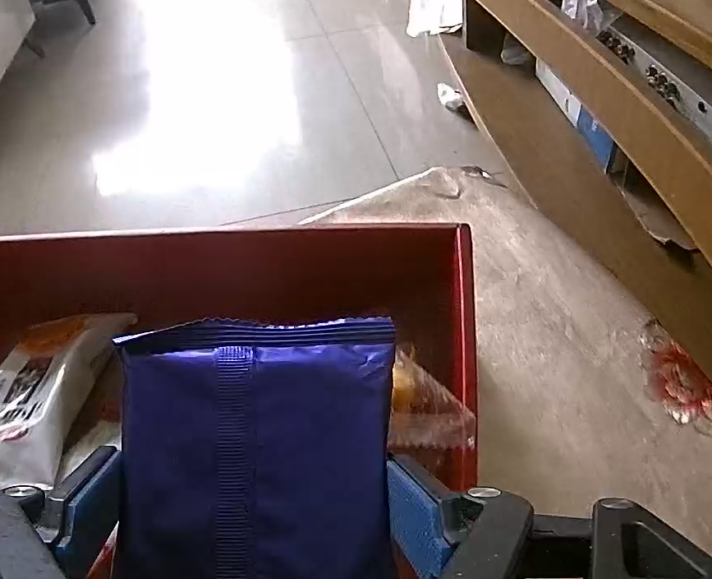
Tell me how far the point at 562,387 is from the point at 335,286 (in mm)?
118

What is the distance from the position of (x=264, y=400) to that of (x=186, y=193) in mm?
792

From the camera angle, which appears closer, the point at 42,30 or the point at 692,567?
the point at 692,567

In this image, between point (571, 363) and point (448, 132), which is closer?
point (571, 363)

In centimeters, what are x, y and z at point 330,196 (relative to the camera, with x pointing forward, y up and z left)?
(83.7, 12.8, 3.3)

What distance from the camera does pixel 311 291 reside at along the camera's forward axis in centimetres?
28.5

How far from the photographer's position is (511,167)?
64.9 centimetres

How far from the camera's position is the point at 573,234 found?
22.51 inches

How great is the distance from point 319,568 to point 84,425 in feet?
0.628

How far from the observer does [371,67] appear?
1.095 meters

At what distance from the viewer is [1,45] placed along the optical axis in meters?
1.065

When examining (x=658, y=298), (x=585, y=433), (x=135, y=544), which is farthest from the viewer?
(x=658, y=298)

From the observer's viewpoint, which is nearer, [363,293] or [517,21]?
[363,293]

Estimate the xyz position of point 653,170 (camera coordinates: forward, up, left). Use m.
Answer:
(0.398, 0.085, -0.215)

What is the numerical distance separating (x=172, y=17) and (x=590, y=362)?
4.826 ft

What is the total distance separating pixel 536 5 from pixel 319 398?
52.0 cm

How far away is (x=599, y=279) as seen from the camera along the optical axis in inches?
12.53

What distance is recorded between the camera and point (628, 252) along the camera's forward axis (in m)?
0.547

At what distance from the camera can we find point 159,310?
0.303 metres

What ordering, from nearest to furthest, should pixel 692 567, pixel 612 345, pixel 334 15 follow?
pixel 692 567, pixel 612 345, pixel 334 15

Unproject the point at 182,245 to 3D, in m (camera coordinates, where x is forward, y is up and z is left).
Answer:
(0.274, 0.021, 0.079)

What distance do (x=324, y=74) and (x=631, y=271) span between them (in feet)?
2.441

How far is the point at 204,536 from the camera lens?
0.381ft
